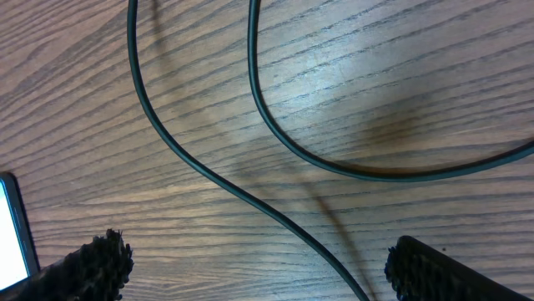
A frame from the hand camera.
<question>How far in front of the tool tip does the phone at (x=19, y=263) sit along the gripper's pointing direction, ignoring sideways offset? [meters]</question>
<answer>0.095</answer>
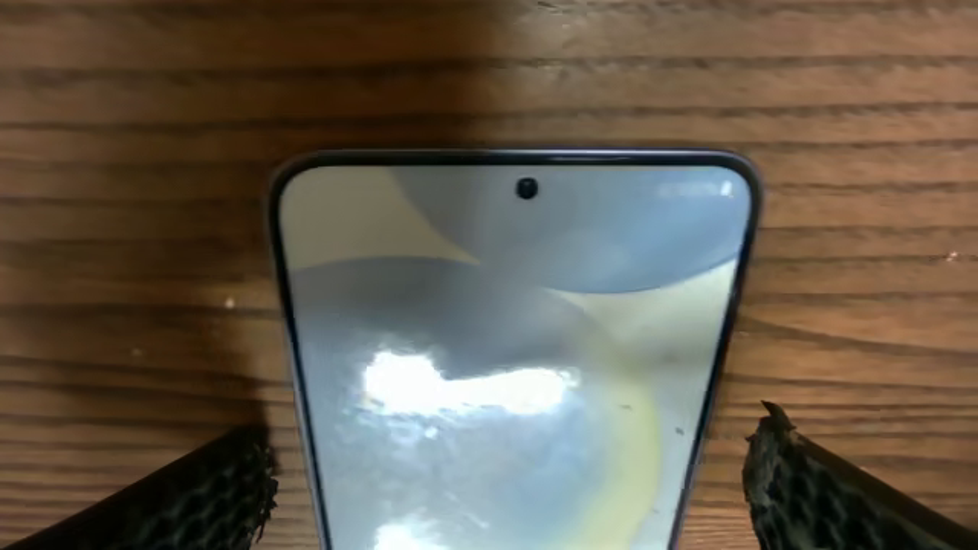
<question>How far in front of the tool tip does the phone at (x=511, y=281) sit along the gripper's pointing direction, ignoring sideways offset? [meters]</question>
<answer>0.007</answer>
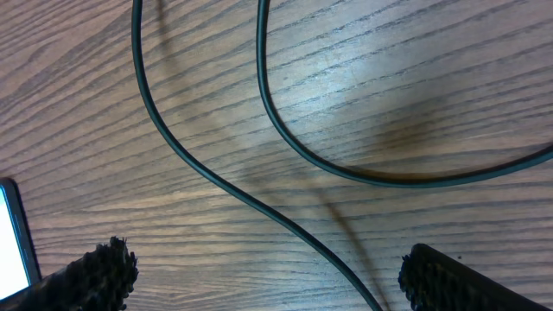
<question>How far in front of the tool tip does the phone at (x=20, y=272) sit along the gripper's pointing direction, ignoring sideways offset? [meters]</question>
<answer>0.096</answer>
